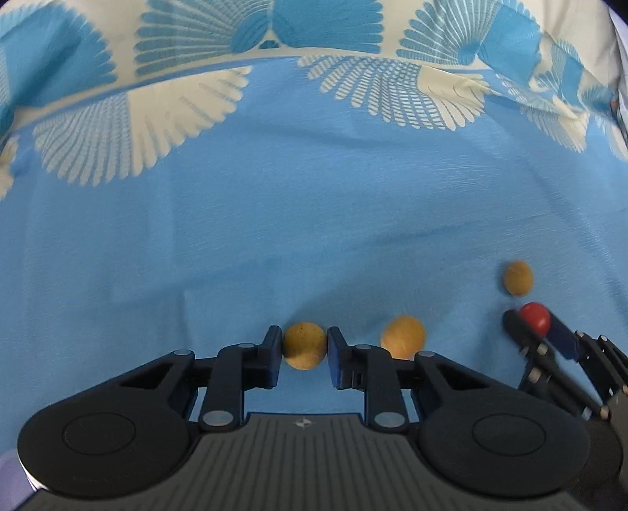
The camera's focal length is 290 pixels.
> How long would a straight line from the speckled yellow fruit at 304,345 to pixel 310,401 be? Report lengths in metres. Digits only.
0.044
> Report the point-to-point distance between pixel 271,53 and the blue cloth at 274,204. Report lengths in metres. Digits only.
0.185
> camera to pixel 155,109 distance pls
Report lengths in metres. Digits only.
0.214
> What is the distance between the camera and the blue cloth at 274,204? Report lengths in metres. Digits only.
0.198
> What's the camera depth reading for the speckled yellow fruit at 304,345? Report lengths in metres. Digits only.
0.137
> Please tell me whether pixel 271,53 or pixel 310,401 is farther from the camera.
pixel 271,53
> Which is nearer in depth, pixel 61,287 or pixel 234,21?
pixel 61,287
